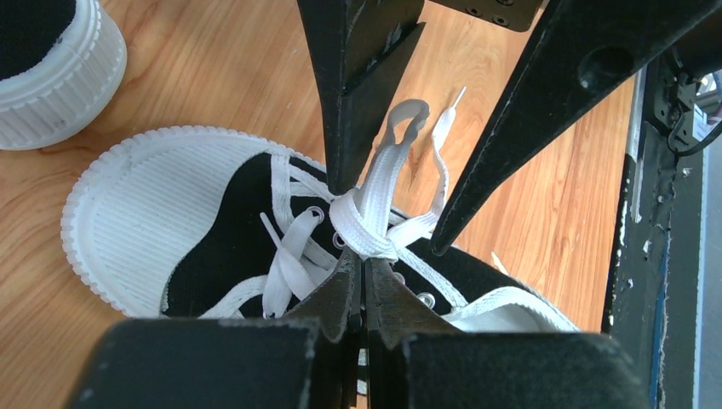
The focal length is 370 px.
> How far to go forward till I'm level with the shoe located at (x=61, y=38)? Use centimeters. Roughly is fine. Tell me briefly.
4 cm in the pointing direction.
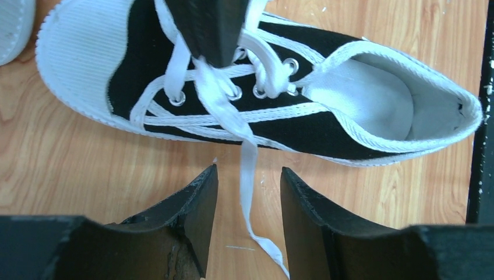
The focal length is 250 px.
> How far to go forward till I'm level with the black-and-white sneaker located at (x=321, y=93)? Use centimeters. Roughly is fine. Tell me briefly.
5 cm in the pointing direction.
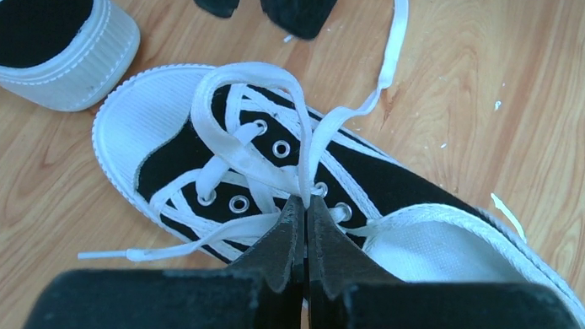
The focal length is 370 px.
> How far to go forward till I'm level with the shoe located at (x=42, y=35)? Use centimeters. Roughly is fine. Tell me briefly.
8 cm in the pointing direction.
